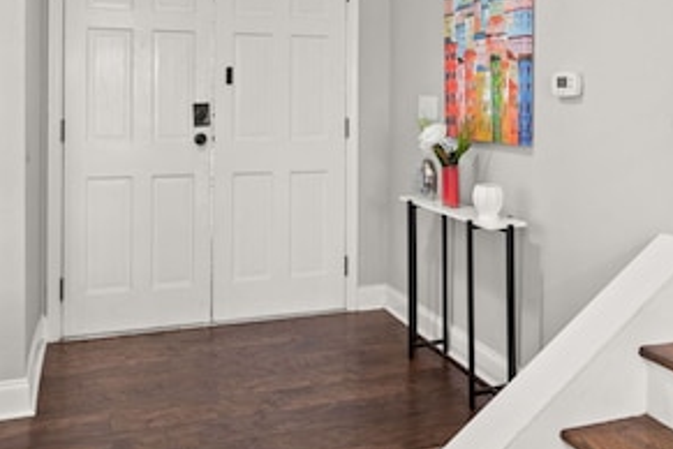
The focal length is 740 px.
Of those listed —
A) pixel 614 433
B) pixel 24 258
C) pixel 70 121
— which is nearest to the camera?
pixel 614 433

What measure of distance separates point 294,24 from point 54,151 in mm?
1434

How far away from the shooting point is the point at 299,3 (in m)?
4.05

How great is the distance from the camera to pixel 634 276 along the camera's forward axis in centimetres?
215

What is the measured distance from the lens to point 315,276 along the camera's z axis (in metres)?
4.32

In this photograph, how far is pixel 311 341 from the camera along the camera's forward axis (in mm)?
3867

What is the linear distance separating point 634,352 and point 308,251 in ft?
8.12

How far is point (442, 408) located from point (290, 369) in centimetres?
78

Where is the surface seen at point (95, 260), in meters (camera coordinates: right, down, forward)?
(-1.24, 0.17, 3.94)

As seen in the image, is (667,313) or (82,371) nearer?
(667,313)

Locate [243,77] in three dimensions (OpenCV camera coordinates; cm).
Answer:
(-51, -82, 402)

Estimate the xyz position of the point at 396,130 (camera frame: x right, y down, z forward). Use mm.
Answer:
(349, -546, 4200)

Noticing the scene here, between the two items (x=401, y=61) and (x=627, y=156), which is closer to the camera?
(x=627, y=156)

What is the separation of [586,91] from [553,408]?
3.88ft

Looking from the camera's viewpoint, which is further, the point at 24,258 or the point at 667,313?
the point at 24,258

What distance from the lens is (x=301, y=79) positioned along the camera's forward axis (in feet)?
13.5

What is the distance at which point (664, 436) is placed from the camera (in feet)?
6.33

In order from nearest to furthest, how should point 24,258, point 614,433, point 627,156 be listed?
point 614,433 → point 627,156 → point 24,258

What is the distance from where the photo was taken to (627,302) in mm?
2069

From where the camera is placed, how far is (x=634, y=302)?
205cm

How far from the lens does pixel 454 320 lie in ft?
12.1

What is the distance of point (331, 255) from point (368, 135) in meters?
0.73

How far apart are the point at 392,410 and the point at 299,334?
1034mm
